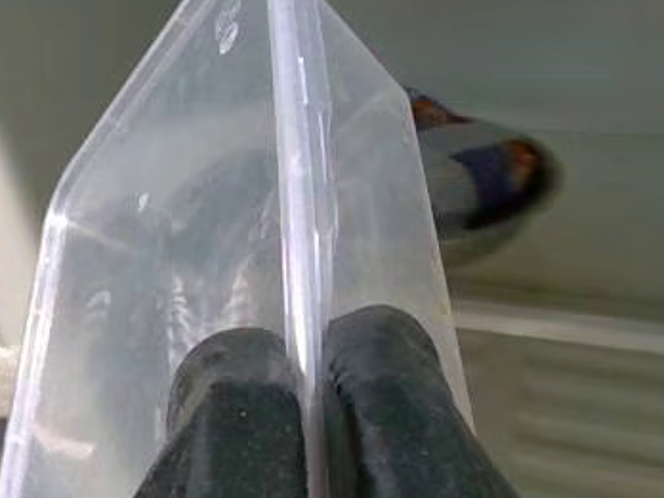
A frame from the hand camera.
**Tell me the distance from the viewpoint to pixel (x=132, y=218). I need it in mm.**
The depth is 194mm.

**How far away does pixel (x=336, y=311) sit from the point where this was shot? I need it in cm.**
Around 9.4cm.

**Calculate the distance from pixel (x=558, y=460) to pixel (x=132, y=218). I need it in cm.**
Roughly 36.5cm in a straight line.

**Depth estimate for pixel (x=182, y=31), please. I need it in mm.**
162mm.

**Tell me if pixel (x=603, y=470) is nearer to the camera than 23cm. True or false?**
False.

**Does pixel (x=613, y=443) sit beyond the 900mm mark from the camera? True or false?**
False.

